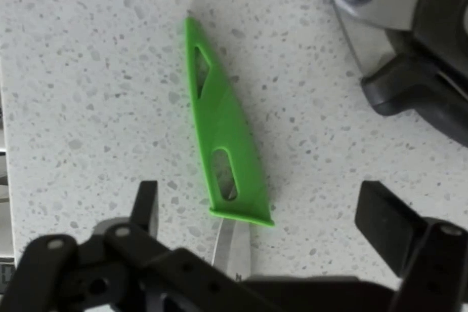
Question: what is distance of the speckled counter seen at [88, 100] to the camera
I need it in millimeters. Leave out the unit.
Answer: 167

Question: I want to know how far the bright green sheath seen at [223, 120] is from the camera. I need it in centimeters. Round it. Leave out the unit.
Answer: 17

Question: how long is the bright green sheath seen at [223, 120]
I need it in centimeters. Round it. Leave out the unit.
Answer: 8

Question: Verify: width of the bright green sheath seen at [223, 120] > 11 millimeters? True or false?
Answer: true

